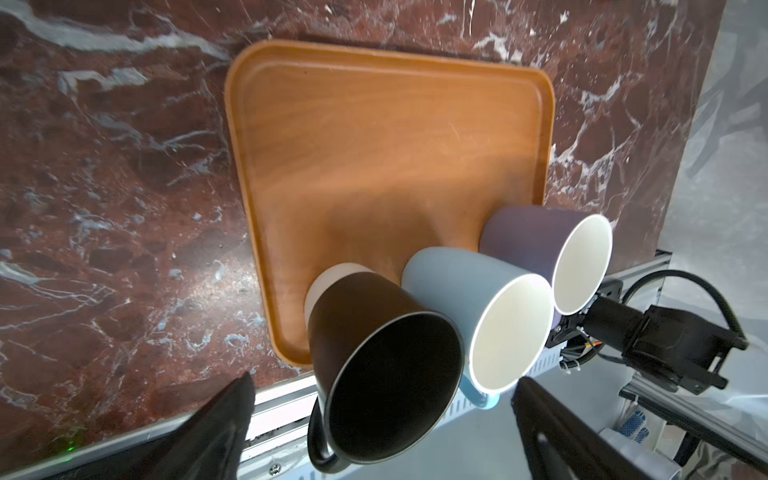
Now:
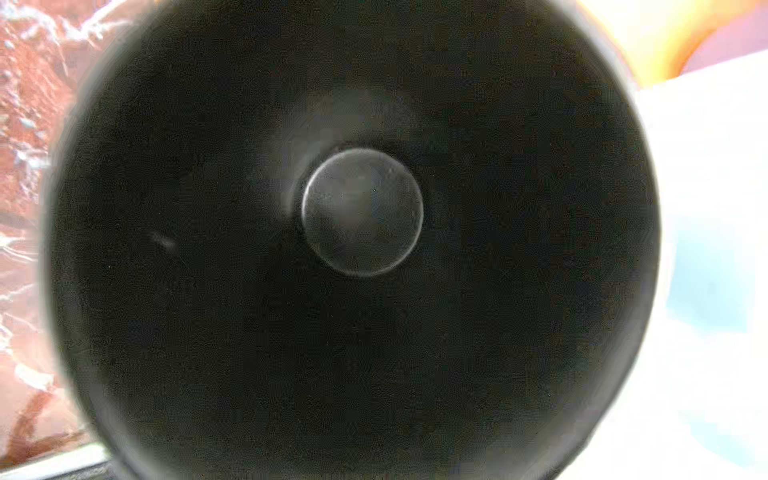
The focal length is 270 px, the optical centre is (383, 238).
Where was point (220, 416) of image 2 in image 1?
moved
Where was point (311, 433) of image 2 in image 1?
moved
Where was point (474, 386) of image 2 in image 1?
moved
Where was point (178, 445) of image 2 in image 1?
on the gripper
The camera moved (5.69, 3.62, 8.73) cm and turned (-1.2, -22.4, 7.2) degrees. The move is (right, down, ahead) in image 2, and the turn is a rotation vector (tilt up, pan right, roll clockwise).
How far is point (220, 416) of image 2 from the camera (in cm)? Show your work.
Same point in image 1: it moved, so can't triangulate
Depth by eye ≈ 5.0 cm
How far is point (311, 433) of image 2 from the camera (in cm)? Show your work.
Same point in image 1: it moved, so can't triangulate
Depth by eye ≈ 5.7 cm
